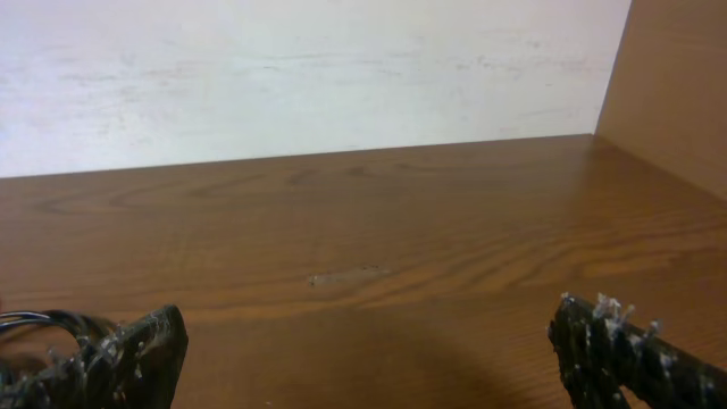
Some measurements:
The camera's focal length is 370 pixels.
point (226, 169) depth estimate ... 57.1 centimetres
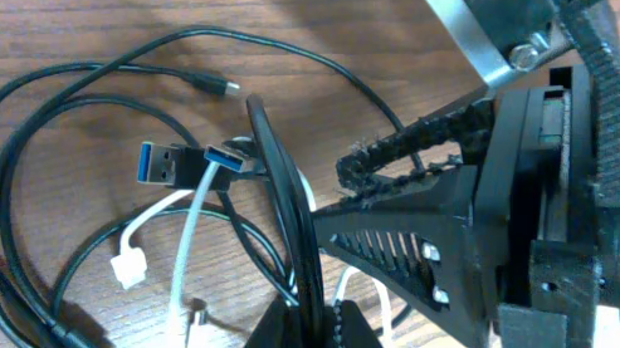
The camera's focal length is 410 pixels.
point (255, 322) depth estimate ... 22.3 centimetres
